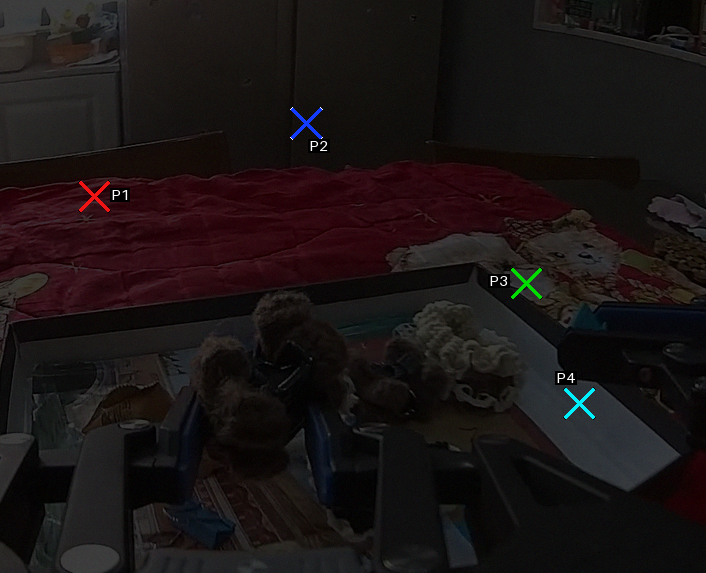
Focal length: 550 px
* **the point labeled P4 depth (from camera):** 31.2 centimetres
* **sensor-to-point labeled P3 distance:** 47.0 centimetres
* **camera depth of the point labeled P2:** 148.0 centimetres
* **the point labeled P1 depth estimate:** 52.2 centimetres
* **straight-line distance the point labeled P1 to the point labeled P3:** 43.4 centimetres
